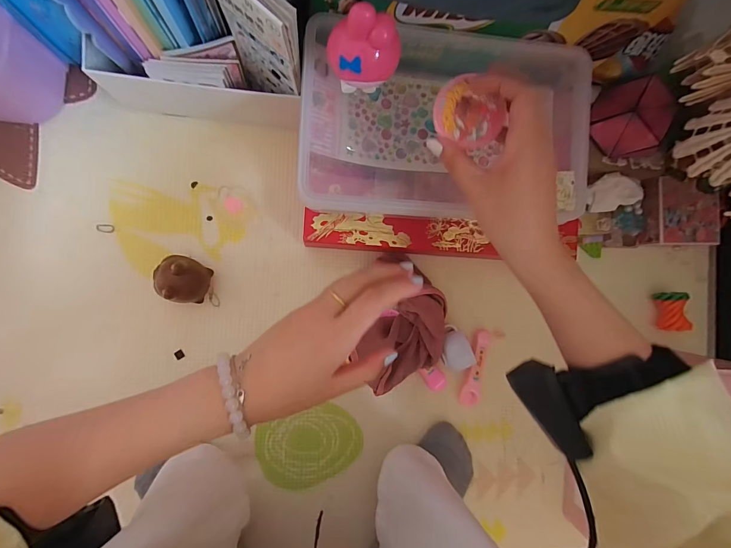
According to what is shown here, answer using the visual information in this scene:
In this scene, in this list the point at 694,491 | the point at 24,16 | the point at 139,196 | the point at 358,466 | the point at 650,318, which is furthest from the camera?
the point at 650,318

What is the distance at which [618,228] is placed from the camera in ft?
1.62

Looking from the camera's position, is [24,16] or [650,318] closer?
[24,16]

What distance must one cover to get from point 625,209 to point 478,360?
29.2 cm

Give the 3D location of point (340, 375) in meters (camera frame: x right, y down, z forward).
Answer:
(-0.018, 0.070, 0.241)

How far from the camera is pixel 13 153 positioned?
0.39 meters

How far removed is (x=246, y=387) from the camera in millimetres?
223

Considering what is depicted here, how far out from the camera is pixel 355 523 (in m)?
0.44

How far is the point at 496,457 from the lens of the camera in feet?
1.59

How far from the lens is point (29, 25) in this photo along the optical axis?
12.74 inches

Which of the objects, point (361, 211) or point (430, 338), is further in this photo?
point (430, 338)

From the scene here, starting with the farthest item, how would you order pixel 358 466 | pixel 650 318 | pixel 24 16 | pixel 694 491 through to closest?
pixel 650 318
pixel 358 466
pixel 24 16
pixel 694 491

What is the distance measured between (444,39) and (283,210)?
0.26 meters

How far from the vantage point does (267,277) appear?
1.461 feet

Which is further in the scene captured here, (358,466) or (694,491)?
(358,466)

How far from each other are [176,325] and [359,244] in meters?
0.24

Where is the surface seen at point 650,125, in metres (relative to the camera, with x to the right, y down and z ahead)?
(0.321, -0.168, 0.392)

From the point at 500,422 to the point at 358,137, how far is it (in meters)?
0.41

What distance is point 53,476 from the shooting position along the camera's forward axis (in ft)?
0.60

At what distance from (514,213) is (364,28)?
16.9 cm

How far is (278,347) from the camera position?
0.23m

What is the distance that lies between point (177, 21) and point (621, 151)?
1.646 ft

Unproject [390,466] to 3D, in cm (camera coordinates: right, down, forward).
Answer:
(2.8, 22.1, 40.3)
